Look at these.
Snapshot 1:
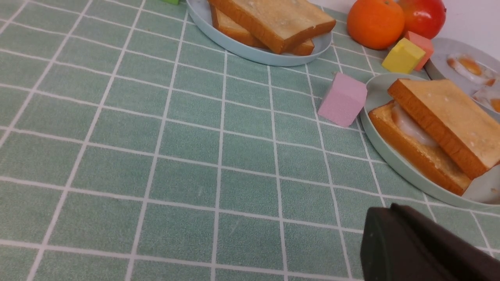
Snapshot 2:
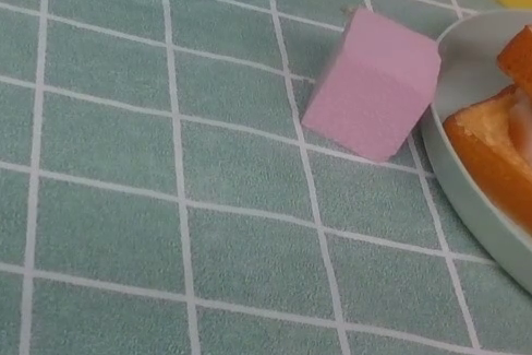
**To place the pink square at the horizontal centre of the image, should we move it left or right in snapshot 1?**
left

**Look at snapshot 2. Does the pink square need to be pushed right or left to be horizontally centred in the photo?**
left

